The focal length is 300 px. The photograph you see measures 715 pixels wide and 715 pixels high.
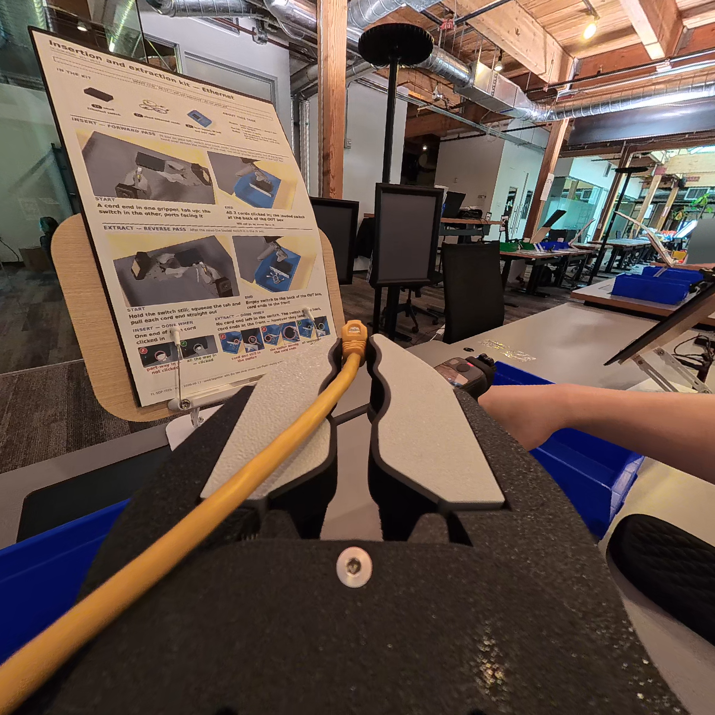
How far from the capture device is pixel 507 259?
4196mm

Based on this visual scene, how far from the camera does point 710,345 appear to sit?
113.0 centimetres

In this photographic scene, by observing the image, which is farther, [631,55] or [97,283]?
[631,55]

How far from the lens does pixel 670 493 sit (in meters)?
0.460

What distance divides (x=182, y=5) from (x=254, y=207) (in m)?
3.495

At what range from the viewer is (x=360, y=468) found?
46.5cm

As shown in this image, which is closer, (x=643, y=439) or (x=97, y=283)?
(x=643, y=439)

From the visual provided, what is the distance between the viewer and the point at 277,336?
1.449ft

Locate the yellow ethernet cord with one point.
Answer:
[258, 467]

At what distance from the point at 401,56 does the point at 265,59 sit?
2613 millimetres

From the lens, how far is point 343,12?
2419 mm

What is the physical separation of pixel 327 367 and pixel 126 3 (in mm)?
3174

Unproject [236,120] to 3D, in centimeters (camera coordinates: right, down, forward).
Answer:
(-18.0, -35.2, 44.5)

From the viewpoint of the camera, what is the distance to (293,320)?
458 millimetres

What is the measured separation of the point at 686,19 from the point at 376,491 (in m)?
6.763

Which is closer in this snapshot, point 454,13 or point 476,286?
point 476,286

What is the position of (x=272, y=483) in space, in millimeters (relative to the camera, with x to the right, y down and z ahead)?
(-19, 28, 67)

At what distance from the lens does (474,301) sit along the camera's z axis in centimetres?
141.0
